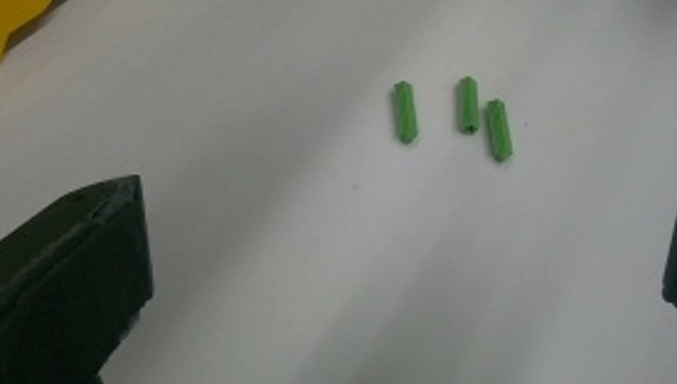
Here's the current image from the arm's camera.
Operator: From the camera, how far is point (75, 289) in centimeters? Use a full sentence.
Robot: The z-distance from the camera to point (75, 289) is 7.0 centimeters.
Operator: What's the range from the camera to point (606, 368) in centimeters? Use a full sentence.
Robot: The distance between the lens and point (606, 368) is 15.6 centimeters.
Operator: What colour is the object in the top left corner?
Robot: Yellow
Operator: From where this photo was taken, how far away is point (45, 242) in centimeters? Use a full sentence.
Robot: From the viewpoint of this photo, point (45, 242) is 6.9 centimeters away.
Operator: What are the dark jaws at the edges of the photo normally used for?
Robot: Gripping and holding objects
Operator: Where along the depth axis is the green spacers located at (468, 107), counting from the camera in centimeters? Use a full sentence.
Robot: The green spacers located at (468, 107) sit 19.9 centimeters from the camera.
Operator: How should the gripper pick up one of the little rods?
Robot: Gently, across its narrow sides
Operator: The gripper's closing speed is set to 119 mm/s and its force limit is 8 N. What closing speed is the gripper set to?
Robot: The closing speed is set to 119 mm/s.
